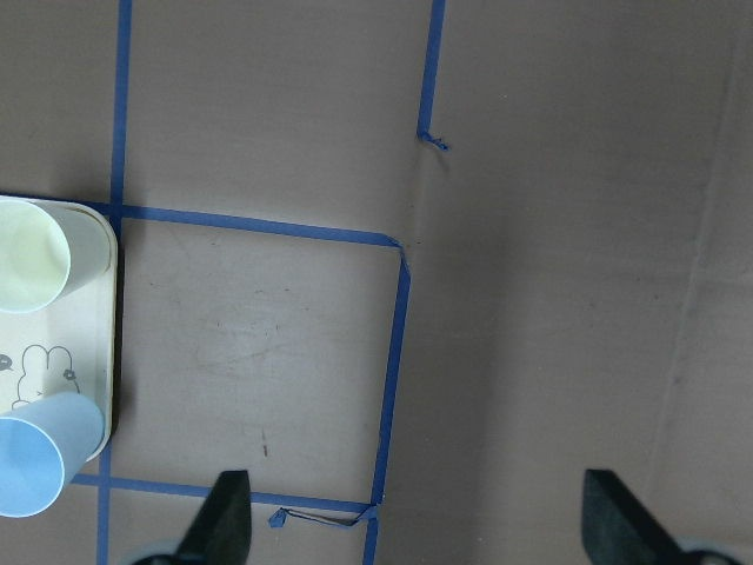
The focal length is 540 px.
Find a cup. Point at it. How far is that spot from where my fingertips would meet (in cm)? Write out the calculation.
Where the fingertips would meet: at (421, 480), depth: about 16.0 cm
Cup: at (51, 434), depth: about 39.9 cm
Ahead = object depth - fingertip depth = 39.9 - 16.0 = 23.9 cm
Right of the fingertips: about -25.5 cm
Down from the fingertips: about 5.4 cm
Straight-line distance = sqrt(ahead^2 + right^2 + down^2) = sqrt(23.9^2 + (-25.5)^2 + 5.4^2) = 35.4 cm
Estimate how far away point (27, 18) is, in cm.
42.1
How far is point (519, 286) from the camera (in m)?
0.456
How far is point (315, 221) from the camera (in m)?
0.446
